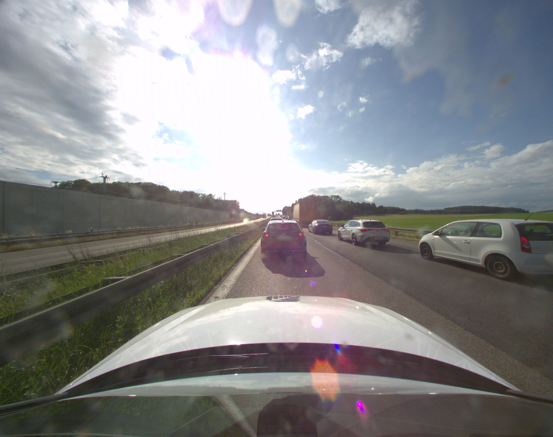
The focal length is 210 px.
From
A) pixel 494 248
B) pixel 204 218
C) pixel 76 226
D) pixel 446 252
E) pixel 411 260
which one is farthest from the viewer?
pixel 204 218

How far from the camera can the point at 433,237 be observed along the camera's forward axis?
7.14 meters

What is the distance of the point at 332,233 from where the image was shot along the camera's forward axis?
20007mm

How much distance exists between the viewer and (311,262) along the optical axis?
23.0 feet

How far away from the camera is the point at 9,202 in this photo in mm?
19273

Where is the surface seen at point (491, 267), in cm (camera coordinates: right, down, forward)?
(536, 126, 525)

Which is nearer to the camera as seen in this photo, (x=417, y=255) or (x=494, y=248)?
(x=494, y=248)

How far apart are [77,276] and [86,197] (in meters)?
31.7

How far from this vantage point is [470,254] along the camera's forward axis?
5790 mm

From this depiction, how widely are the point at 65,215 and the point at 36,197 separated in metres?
3.47

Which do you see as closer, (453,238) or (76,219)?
(453,238)

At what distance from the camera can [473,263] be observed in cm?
573

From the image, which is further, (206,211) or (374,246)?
(206,211)

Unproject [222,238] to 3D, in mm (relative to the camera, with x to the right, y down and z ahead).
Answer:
(-2600, 943, 9271)

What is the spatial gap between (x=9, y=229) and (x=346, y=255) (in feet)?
98.0

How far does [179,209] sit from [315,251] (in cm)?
5109

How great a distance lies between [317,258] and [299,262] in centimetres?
96

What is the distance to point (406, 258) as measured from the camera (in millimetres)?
7669

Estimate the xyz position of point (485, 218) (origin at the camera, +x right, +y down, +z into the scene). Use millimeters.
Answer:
(5800, 30, 5849)

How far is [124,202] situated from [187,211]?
2356cm

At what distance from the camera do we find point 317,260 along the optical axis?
291 inches

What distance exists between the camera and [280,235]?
759cm

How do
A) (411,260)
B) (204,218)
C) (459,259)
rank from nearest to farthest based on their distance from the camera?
(459,259) → (411,260) → (204,218)
